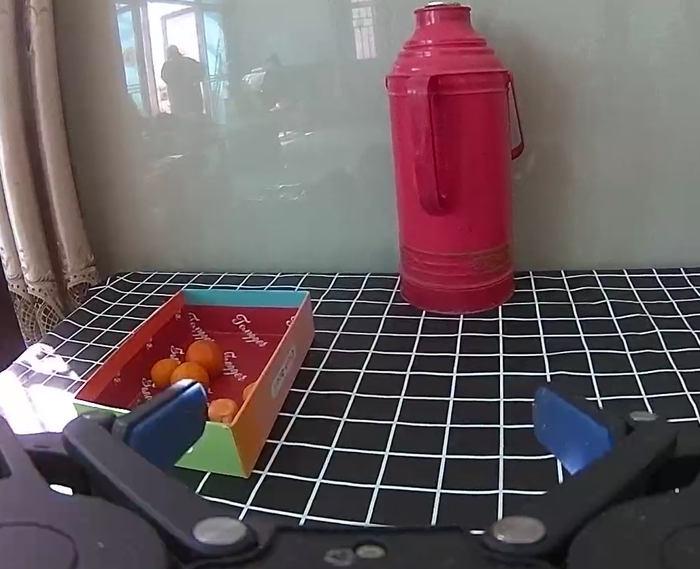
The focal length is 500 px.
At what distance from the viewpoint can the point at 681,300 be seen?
21.58 inches

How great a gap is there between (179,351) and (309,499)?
0.284 m

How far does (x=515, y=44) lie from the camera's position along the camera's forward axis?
589 millimetres

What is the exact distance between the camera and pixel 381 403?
45.9 cm

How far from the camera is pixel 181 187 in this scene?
2.584 feet

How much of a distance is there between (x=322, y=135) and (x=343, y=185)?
0.078 metres

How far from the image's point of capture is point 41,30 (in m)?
0.641

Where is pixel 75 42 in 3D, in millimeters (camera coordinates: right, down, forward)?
(-498, -425, 733)

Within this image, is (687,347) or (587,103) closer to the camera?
(687,347)

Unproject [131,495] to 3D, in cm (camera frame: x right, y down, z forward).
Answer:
(-3.2, 3.1, 6.4)

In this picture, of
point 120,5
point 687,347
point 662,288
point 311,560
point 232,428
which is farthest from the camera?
point 120,5

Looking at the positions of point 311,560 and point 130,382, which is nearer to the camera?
point 311,560

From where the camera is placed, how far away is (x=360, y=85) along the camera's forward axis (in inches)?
26.04

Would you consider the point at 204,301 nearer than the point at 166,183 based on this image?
Yes

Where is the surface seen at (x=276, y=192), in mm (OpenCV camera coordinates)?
(-112, -138, 752)

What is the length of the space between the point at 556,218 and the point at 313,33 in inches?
16.95

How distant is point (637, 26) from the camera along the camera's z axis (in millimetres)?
533

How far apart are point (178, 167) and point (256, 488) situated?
1.884 ft

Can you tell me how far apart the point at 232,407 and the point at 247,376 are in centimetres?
8.8

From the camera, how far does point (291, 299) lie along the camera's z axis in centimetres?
56.9

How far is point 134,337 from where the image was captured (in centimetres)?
49.4

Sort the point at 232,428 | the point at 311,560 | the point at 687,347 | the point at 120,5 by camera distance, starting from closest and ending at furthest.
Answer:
the point at 311,560
the point at 232,428
the point at 687,347
the point at 120,5

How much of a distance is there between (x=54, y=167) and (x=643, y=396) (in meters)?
0.882
